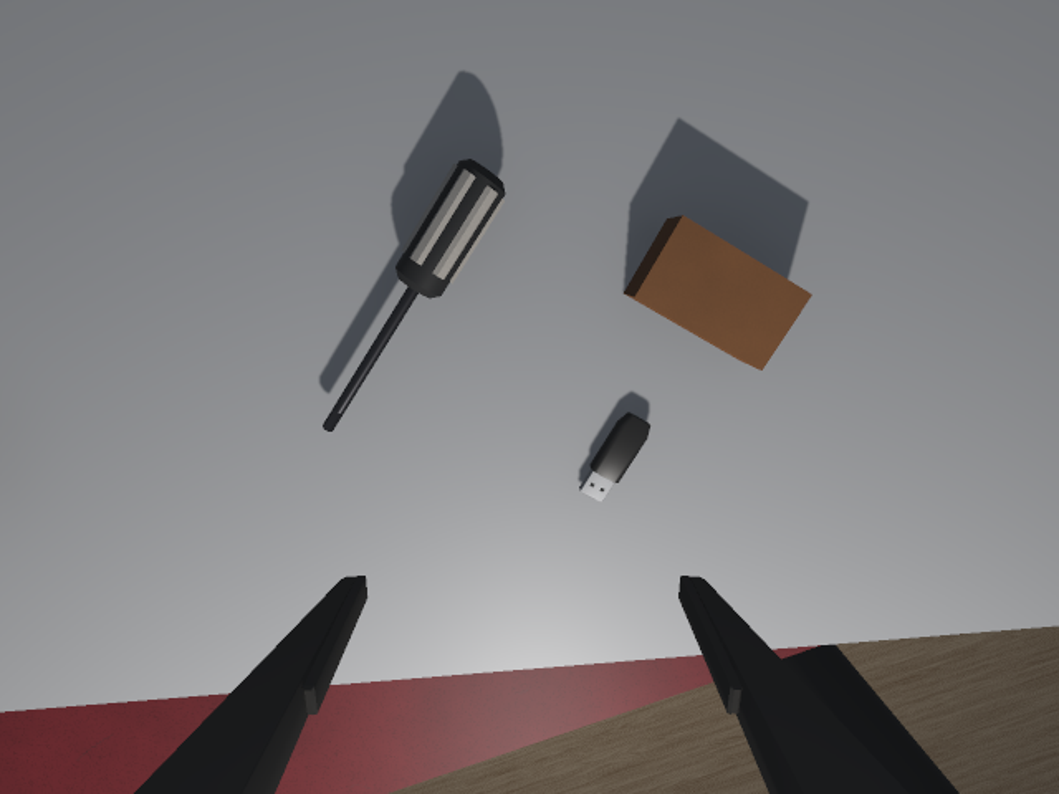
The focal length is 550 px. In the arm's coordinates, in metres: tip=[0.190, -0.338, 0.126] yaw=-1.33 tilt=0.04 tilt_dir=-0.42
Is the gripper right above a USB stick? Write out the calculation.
USB stick: at (614, 455)
Where the gripper would land: (516, 405)
Gap right in the picture ≈ 0.045 m
Gap up in the picture ≈ -0.021 m
Picture right, in the arm's axes = (cos(yaw), sin(yaw)) = (cos(-1.33), sin(-1.33)) = (0.238, -0.971)
Picture up, in the arm's axes = (-sin(yaw), cos(yaw)) = (0.971, 0.238)
Move = gap right × picture right + gap up × picture up = 0.045 × (0.238, -0.971) + (-0.021) × (0.971, 0.238) = (-0.010, -0.049) m
Target = tip + move = (0.190, -0.338) + (-0.010, -0.049) = (0.180, -0.387) m
Length of the move = √((-0.010)² + (-0.049)²) = 0.050 m
Lined up (within 0.02 m)? 0.050 ≥ 0.02, so no
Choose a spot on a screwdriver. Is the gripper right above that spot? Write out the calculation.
Screwdriver: at (434, 253)
Where the gripper would land: (516, 405)
Gap right in the picture ≈ -0.031 m
Gap up in the picture ≈ 0.067 m
Picture right, in the arm's axes = (cos(yaw), sin(yaw)) = (cos(-1.33), sin(-1.33)) = (0.238, -0.971)
Picture up, in the arm's axes = (-sin(yaw), cos(yaw)) = (0.971, 0.238)
Move = gap right × picture right + gap up × picture up = -0.031 × (0.238, -0.971) + 0.067 × (0.971, 0.238) = (0.058, 0.046) m
Target = tip + move = (0.190, -0.338) + (0.058, 0.046) = (0.248, -0.292) m
Length of the move = √(0.058² + 0.046²) = 0.074 m
Lined up (within 0.02 m)? 0.074 ≥ 0.02, so no
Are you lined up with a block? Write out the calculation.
Block: at (717, 291)
Where the gripper would land: (516, 405)
Gap right in the picture ≈ 0.079 m
Gap up in the picture ≈ 0.054 m
Picture right, in the arm's axes = (cos(yaw), sin(yaw)) = (cos(-1.33), sin(-1.33)) = (0.238, -0.971)
Picture up, in the arm's axes = (-sin(yaw), cos(yaw)) = (0.971, 0.238)
Move = gap right × picture right + gap up × picture up = 0.079 × (0.238, -0.971) + 0.054 × (0.971, 0.238) = (0.071, -0.064) m
Target = tip + move = (0.190, -0.338) + (0.071, -0.064) = (0.261, -0.402) m
Length of the move = √(0.071² + (-0.064)²) = 0.096 m
Lined up (within 0.02 m)? 0.096 ≥ 0.02, so no
